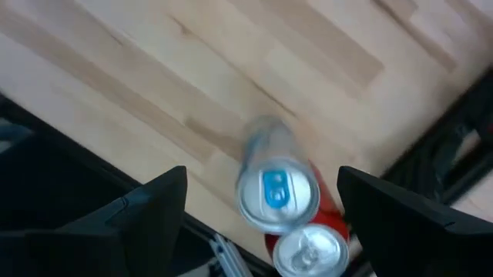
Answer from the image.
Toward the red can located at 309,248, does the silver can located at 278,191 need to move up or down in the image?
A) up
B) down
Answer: B
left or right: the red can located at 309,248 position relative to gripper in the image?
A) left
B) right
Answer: B
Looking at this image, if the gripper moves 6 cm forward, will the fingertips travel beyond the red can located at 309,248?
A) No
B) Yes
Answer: B
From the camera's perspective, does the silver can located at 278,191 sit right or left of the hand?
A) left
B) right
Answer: B
